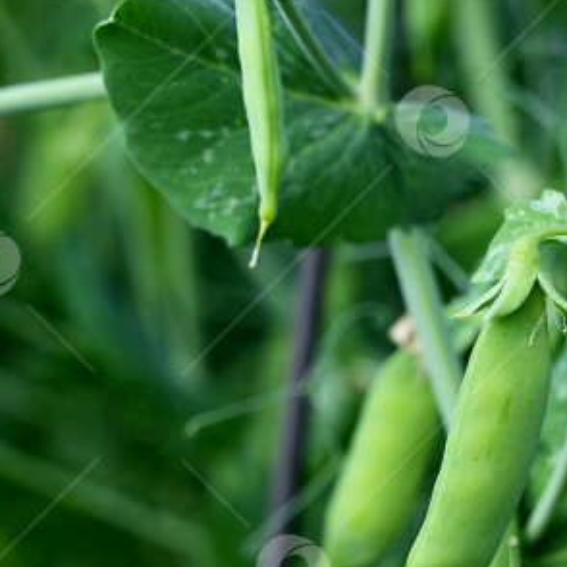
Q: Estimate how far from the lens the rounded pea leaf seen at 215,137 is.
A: The rounded pea leaf seen at 215,137 sits about 49.2 centimeters away.
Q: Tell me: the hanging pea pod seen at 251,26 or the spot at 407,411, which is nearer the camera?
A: The hanging pea pod seen at 251,26 is closer.
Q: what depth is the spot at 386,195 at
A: 50.7 centimeters, roughly.
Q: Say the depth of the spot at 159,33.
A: I'd say 46.5 centimeters.
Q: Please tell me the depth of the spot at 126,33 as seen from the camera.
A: It's roughly 46.1 centimeters from the lens.
